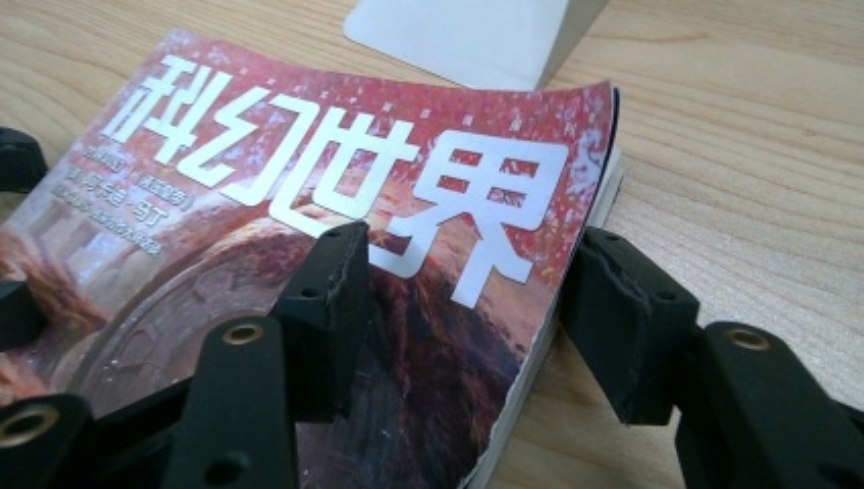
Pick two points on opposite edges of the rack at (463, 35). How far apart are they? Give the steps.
Physical span ≈ 7.3 cm
Edges: (365, 45), (575, 45)
Apparent span = 575 − 365 = 210 px
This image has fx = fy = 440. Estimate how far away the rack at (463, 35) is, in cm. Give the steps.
Distance from the camera = focal length × physical span / apparent span = 440 × 7.3 / 210 = 15.3 cm
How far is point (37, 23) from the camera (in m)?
0.21
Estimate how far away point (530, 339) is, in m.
0.08
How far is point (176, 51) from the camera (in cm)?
18.0
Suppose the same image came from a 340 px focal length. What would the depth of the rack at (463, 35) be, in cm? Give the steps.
Distance from the camera = focal length × physical span / apparent span = 340 × 7.3 / 210 = 11.8 cm
